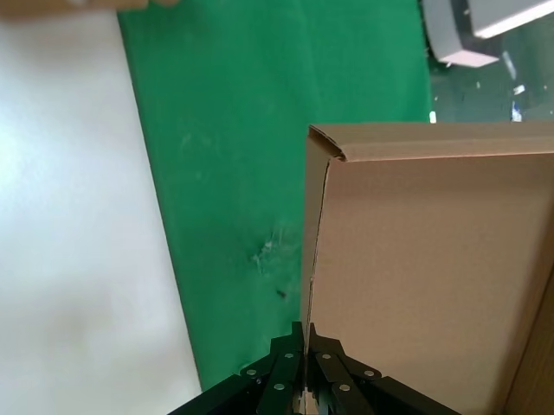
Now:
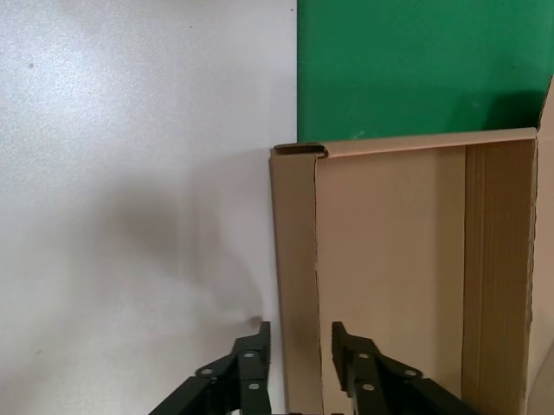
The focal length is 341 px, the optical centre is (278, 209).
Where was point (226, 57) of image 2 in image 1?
[89, 104]
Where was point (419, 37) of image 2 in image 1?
[217, 76]
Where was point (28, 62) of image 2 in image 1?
out of view
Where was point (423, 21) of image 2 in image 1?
[217, 67]
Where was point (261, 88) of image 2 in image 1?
[115, 119]
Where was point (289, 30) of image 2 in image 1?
[127, 84]
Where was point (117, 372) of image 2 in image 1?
[50, 296]
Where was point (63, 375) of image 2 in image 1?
[14, 299]
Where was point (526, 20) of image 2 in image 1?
[291, 57]
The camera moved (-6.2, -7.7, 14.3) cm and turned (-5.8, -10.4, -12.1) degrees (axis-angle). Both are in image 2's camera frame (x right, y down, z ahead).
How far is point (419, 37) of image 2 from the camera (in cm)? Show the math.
Match in image 1: (217, 76)
Lens distortion: small
Corrected for the turn = (217, 76) rotated by (5.8, 10.4, 12.1) degrees = (312, 32)
Parallax in x = 312 - 419 = -107 px
Pixels from centre = 312 - 278 = 34 px
Depth = (focal length * move right - pixels from centre * move ahead) / parallax = (341 * (-6.2) - 34 * 14.3) / (-107) = (-2114.2 - 486.2) / (-107) = -2600.4 / (-107) = 24.3 cm
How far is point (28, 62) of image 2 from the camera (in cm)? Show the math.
Match in image 1: out of view, so can't triangulate
Depth by eye ≈ 14.0 cm
